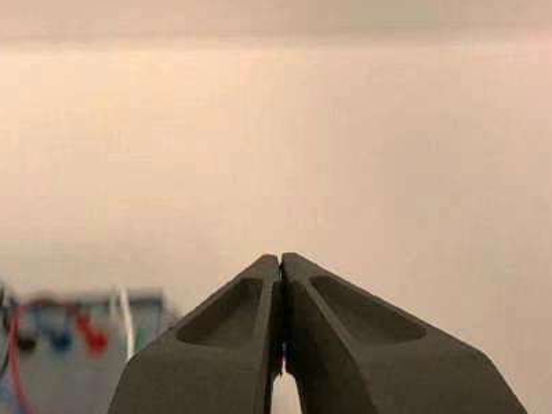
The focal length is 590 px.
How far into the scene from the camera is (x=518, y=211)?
0.47 meters

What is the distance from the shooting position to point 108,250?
0.48 m

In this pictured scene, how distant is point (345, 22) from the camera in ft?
1.92

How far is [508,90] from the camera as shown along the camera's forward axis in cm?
54.1

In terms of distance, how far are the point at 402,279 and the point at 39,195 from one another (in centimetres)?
32.2

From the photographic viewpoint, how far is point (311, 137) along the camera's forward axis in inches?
20.86

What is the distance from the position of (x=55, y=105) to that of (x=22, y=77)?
0.211 feet

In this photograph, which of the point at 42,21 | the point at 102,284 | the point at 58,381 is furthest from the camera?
the point at 42,21

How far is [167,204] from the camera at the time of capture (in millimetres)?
501

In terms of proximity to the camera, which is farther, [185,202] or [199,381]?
[185,202]

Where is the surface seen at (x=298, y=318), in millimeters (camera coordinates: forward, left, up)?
(120, -4, -22)

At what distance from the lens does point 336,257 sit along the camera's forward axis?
0.46 meters

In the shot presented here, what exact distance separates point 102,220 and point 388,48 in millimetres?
323

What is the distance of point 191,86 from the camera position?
22.72 inches

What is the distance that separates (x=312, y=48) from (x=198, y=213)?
0.721ft

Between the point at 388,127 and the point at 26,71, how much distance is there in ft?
1.26

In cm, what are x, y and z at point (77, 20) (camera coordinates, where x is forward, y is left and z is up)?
(60.5, 21.2, 20.0)

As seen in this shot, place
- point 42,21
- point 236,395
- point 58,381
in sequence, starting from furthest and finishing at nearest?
point 42,21, point 58,381, point 236,395

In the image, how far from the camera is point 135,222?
49.5cm

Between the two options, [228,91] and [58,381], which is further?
[228,91]

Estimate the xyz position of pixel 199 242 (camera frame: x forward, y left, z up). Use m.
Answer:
(0.480, 0.063, -0.028)

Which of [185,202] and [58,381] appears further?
[185,202]

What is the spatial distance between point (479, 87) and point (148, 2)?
0.33 meters
